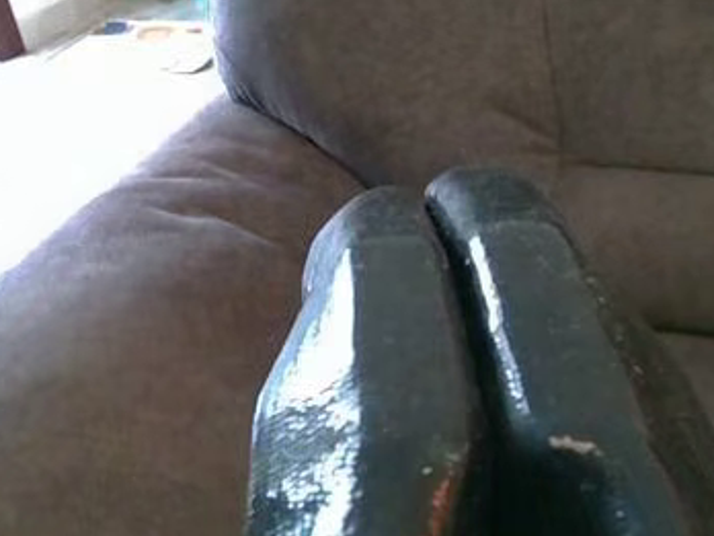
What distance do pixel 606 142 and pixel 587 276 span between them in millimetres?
540

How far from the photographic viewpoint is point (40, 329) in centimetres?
47.4

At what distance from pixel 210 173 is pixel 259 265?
0.108 m

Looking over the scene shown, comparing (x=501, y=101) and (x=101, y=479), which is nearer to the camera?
(x=101, y=479)

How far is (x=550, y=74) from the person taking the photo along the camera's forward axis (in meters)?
0.580

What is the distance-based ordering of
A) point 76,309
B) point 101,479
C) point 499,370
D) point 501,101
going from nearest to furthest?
point 499,370
point 101,479
point 76,309
point 501,101

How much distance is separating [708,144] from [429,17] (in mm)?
210

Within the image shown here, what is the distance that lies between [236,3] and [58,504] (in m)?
0.423

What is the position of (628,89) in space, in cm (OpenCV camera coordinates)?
(18.5, -12.2, 56.8)

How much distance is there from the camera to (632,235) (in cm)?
59.0

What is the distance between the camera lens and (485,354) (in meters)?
0.066

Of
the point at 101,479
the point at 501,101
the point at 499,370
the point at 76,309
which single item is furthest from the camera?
the point at 501,101

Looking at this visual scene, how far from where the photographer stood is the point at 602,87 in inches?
22.55

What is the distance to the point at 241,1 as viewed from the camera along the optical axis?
0.655m

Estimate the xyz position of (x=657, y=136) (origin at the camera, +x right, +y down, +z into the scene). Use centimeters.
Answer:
(20.5, -9.0, 57.2)

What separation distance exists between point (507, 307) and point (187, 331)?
43.8cm

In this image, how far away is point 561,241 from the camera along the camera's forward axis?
0.077 m

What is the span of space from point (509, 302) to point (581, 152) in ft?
1.802

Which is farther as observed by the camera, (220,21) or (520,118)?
(220,21)

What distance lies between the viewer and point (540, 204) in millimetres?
83

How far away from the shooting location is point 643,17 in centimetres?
55.6

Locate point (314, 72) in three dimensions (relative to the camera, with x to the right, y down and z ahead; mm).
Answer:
(-33, -149, 630)

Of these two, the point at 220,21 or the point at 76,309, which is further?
the point at 220,21
